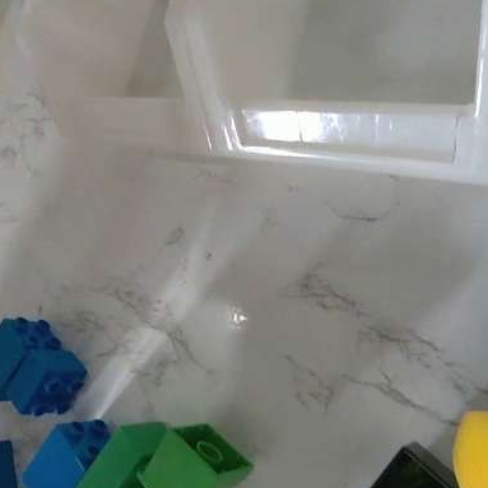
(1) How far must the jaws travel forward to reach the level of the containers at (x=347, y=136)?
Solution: ~0.126 meters
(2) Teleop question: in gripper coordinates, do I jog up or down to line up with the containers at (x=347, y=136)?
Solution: Up
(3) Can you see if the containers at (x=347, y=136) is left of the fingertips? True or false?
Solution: False
